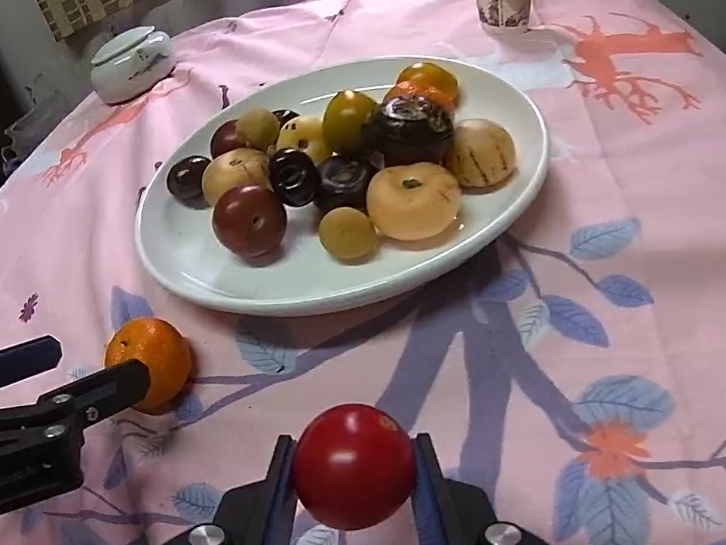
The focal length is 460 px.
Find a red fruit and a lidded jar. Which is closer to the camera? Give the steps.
Red fruit: pixel (353, 467), depth ≈ 10.3 cm
Lidded jar: pixel (133, 63), depth ≈ 51.7 cm
Depths: 10.3 < 51.7
Closer: red fruit
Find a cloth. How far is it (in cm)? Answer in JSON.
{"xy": [703, 262], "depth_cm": 17.9}
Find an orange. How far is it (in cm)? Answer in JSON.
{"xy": [148, 364], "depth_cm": 19.4}
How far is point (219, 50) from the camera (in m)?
0.56
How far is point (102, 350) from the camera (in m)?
0.25
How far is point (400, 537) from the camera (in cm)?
15.5
